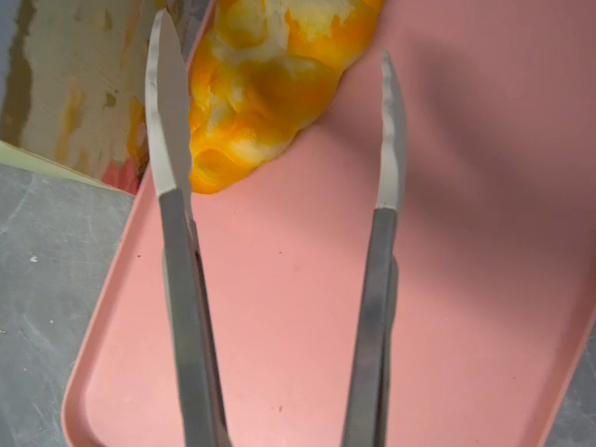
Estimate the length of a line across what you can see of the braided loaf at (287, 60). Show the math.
Actual size ≈ 7.7 cm
Edge pixels: (209, 27), (339, 82)
Size in the image = √((339 - 209)² + (82 - 27)²) = 141 px
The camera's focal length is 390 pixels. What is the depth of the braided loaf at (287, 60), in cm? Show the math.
Distance = focal length × actual size / size in the image = 390 × 7.7 / 141 = 21.3 cm
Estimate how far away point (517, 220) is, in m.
0.23
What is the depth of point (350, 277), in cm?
23.6
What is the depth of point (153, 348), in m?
0.24
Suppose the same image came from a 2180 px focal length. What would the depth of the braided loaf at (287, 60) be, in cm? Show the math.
Distance = focal length × actual size / size in the image = 2180 × 7.7 / 141 = 119.0 cm
